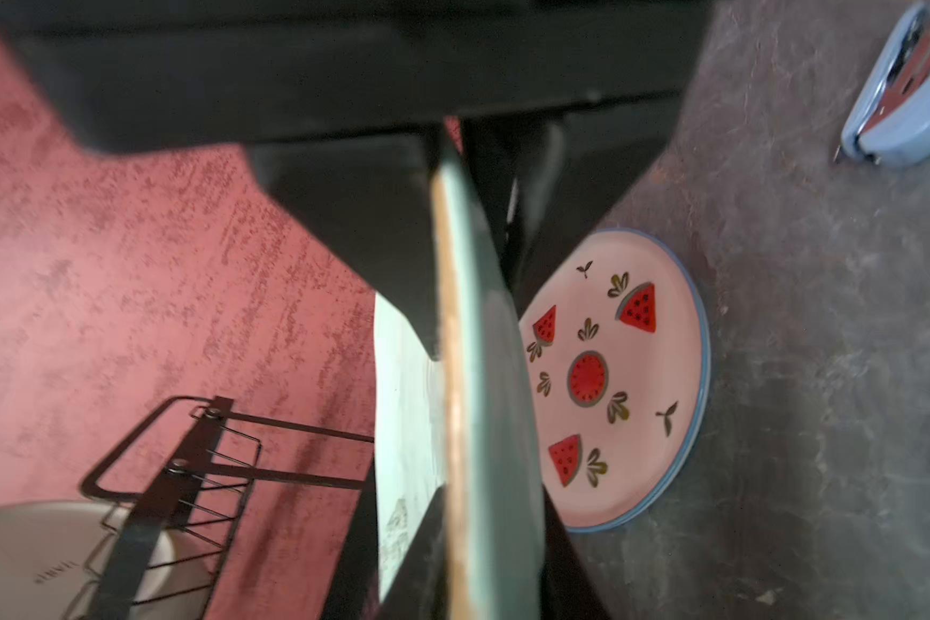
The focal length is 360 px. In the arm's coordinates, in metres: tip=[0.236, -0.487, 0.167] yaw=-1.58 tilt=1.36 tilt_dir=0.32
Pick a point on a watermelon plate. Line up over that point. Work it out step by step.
Watermelon plate: pixel (620, 378)
Spot straight below the gripper: (777, 554)
Offset right in the picture ≈ -0.047 m
Offset up in the picture ≈ 0.100 m
Picture right, in the arm's axes = (cos(yaw), sin(yaw)) = (cos(-1.58), sin(-1.58)) = (-0.009, -1.000)
Picture up, in the arm's axes = (-sin(yaw), cos(yaw)) = (1.000, -0.009)
Move = offset right × picture right + offset up × picture up = -0.047 × (-0.009, -1.000) + 0.100 × (1.000, -0.009) = (0.100, 0.046) m
New position = tip + move = (0.236, -0.487) + (0.100, 0.046) = (0.336, -0.441) m
Distance to move = √(0.100² + 0.046²) = 0.110 m
Lined up already (within 0.02 m)? 0.110 ≥ 0.02, so no
